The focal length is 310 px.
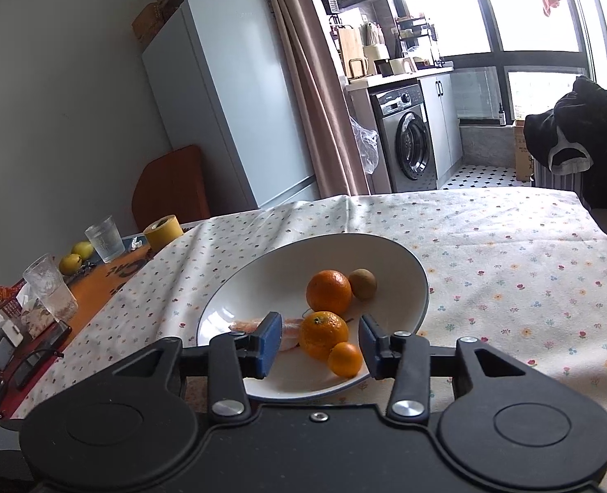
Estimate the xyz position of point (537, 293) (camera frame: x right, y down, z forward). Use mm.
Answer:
(207, 42, 211)

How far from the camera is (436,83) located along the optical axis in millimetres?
1938

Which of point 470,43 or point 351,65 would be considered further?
point 470,43

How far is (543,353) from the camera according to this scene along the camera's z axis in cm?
16.4

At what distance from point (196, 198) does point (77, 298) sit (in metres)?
0.65

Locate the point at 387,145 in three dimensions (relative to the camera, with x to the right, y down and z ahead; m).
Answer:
(0.460, -0.560, 1.585)

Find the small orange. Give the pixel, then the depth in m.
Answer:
[345, 360], 0.195 m

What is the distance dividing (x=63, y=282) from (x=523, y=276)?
71.2cm

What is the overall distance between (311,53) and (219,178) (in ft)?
2.10

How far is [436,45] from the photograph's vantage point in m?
2.06

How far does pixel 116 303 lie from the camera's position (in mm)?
433

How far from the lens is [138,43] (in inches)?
42.58

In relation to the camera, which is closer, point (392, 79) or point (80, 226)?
point (80, 226)

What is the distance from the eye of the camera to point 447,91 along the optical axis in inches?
82.58

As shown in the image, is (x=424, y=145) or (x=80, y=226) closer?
(x=80, y=226)

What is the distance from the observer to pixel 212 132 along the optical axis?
1.05m

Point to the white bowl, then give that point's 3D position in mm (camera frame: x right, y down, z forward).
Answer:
[421,304], at (86, 43, 211)

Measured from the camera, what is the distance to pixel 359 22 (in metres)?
2.08

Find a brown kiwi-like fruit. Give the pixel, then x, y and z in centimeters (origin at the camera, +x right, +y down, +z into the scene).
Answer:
(362,285), at (5.3, 3.5, 27.2)

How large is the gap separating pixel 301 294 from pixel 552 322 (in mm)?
244
